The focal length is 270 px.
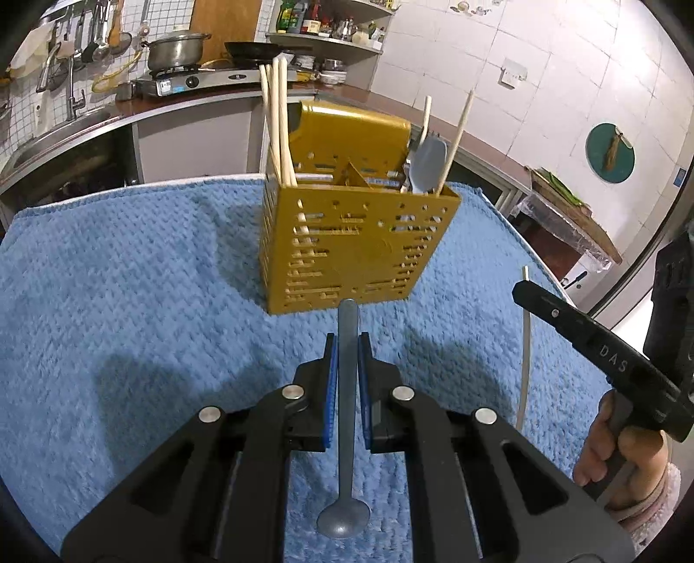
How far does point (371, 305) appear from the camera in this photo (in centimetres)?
27.2

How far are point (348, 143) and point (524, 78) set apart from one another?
1544mm

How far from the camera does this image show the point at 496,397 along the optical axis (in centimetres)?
22.9

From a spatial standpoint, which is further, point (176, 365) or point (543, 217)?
point (543, 217)

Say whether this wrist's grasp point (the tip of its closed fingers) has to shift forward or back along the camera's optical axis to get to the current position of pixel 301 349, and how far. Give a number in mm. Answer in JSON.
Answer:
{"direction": "forward", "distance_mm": 88}

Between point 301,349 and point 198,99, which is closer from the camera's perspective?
point 301,349

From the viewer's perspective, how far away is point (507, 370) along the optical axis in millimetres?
256

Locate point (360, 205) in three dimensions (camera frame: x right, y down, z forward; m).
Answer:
(0.009, -0.047, 0.175)

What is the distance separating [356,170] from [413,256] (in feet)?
0.308

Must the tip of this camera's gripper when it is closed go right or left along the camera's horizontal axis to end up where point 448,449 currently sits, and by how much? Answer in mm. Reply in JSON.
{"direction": "right", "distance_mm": 26}

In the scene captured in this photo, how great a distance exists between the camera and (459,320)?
29.0 centimetres

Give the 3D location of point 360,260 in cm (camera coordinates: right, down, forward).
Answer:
(1.2, -1.3, 21.9)

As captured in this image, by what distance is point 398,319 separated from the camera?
10.48 inches

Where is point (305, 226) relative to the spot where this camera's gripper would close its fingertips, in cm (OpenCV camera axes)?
(-2.7, -6.8, 4.3)

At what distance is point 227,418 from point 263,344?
14.9cm

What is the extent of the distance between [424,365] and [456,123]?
5.210 feet

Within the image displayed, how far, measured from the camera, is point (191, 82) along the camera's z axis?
66.8 cm

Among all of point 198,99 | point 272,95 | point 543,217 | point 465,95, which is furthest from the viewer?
point 465,95

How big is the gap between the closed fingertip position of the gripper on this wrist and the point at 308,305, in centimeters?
11.6

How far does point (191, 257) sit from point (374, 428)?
258 millimetres

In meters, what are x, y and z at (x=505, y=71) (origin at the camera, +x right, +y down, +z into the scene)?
(0.882, -1.135, 0.954)

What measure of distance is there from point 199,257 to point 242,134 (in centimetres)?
107.1

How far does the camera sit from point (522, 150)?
116.2 centimetres

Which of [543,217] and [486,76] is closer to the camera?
[543,217]

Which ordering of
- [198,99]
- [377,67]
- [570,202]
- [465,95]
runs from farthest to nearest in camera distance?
[377,67] → [465,95] → [570,202] → [198,99]

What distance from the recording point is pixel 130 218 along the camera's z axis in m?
0.259

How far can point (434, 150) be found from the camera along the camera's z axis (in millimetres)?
218
